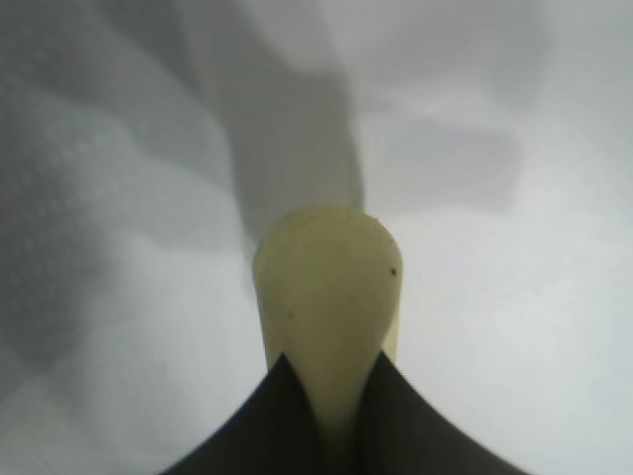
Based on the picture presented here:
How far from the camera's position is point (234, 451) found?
6.7 cm

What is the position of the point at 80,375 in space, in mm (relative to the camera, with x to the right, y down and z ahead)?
(-99, 61, 211)

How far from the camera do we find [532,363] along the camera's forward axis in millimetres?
186

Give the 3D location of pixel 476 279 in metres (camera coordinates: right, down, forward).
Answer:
(0.054, 0.018, 0.174)

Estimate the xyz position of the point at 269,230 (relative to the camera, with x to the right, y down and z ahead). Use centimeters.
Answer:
(-1.7, 0.1, 17.6)

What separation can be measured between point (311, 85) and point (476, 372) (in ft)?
0.394

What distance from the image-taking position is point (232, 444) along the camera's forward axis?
0.228ft

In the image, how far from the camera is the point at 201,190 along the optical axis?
0.565 ft

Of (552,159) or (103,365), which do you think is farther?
(103,365)

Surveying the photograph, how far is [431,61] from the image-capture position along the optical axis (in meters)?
0.148

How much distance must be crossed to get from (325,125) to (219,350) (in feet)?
0.325

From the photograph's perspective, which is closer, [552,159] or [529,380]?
[552,159]

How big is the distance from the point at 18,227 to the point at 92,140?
0.048 m

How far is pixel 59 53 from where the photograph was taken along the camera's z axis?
158mm

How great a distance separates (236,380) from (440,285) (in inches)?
3.55

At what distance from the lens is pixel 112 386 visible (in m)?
0.212

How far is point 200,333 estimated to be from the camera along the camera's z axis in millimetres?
197

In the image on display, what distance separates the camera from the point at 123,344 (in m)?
0.203

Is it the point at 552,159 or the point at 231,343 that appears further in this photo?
the point at 231,343

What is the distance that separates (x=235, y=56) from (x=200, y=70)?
0.012m
